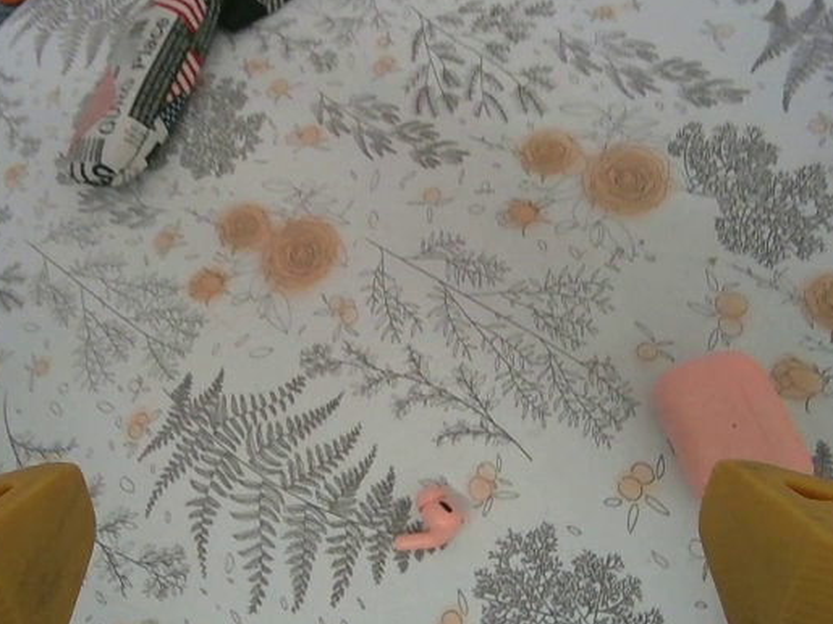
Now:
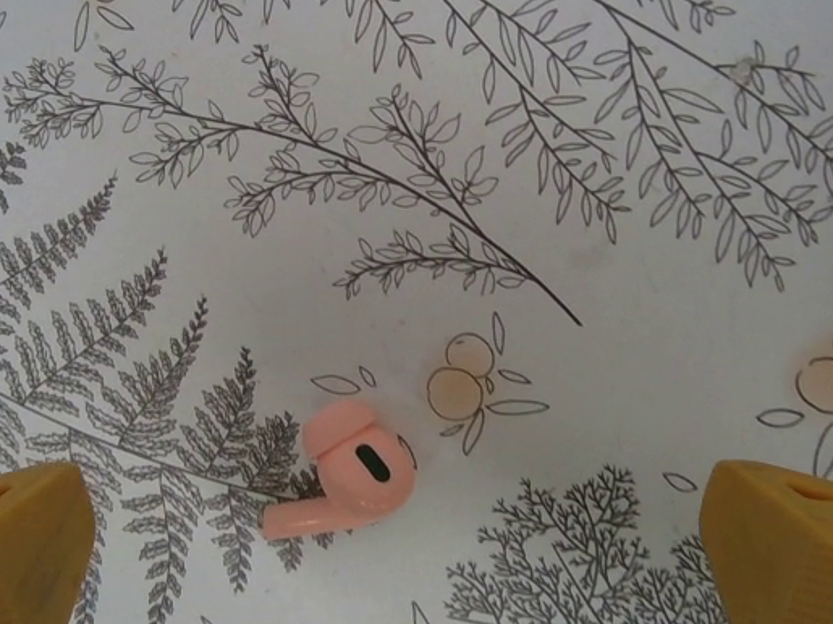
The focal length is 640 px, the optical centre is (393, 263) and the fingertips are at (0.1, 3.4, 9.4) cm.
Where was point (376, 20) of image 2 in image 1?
[455, 338]
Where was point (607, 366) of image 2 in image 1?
[543, 478]
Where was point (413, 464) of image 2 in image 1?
[461, 519]
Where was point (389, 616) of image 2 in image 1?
[447, 597]
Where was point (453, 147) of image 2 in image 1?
[483, 387]
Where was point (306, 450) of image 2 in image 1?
[417, 506]
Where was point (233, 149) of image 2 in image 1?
[394, 384]
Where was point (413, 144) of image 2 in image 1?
[467, 385]
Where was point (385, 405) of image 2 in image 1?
[450, 493]
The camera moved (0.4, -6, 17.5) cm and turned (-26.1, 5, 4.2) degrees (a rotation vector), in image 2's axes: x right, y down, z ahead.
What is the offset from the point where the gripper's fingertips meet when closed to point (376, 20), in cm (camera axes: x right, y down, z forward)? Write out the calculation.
In image 1: (455, 338)
Lens distortion: small, but the shift is too small to rely on once the turn is undone
Estimated depth ≈ 11.5 cm
Right of the camera = (x - centre x) * depth / focal length = (376 - 393) * 11.5 / 640 = -0.3 cm
Down from the camera = (y - centre y) * depth / focal length = (20 - 263) * 11.5 / 640 = -4.4 cm
Offset = (right, down, depth) - fingertips = (-0.3, -4.4, 11.5) - (0.1, 3.4, 9.4) = (-0.4, -7.8, 2.1) cm
Would the fingertips close on that exact spot? no
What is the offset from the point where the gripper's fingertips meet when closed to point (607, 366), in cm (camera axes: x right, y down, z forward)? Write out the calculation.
In image 1: (543, 478)
Lens distortion: small
Corrected for the turn = (543, 478) rotated by (26.1, -5, -4.2) degrees = (483, 169)
Shift in y = 169 - 366 = -197 px
Pixels from centre = 169 - 263 = -94 px
Depth = (focal length * move down - pixels from centre * move ahead) / shift = (640 * (-6) - (-94) * 17.5) / (-197) = (-3840 - (-1645)) / (-197) = -2195 / (-197) = 11.1 cm
Right of the camera = (x - centre x) * depth / focal length = (607 - 393) * 11.1 / 640 = 3.7 cm
Down from the camera = (y - centre y) * depth / focal length = (366 - 263) * 11.1 / 640 = 1.8 cm
Offset = (right, down, depth) - fingertips = (3.7, 1.8, 11.1) - (0.1, 3.4, 9.4) = (3.6, -1.6, 1.7) cm
Would the fingertips close on that exact spot? no
